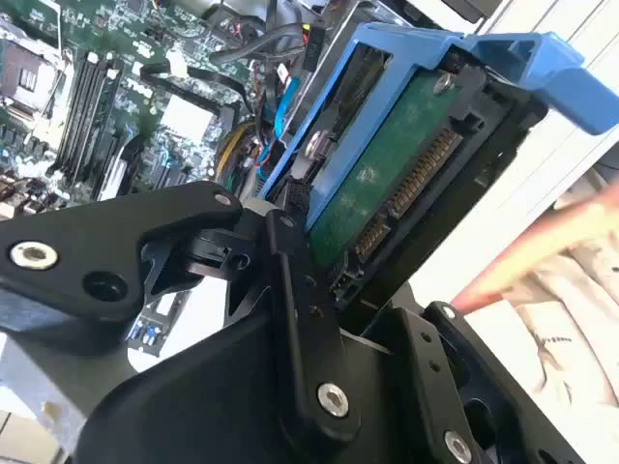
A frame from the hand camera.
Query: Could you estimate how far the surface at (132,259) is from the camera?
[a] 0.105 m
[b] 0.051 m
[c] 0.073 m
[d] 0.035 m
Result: c
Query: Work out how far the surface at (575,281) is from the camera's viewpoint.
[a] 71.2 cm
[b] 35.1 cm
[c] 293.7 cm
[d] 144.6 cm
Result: a
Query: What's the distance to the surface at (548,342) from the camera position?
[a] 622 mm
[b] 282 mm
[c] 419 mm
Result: a
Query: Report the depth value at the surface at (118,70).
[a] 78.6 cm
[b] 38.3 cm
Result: b
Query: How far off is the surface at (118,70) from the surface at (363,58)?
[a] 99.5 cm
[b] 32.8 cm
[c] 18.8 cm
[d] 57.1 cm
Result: b
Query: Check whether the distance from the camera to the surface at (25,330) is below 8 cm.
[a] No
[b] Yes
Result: b
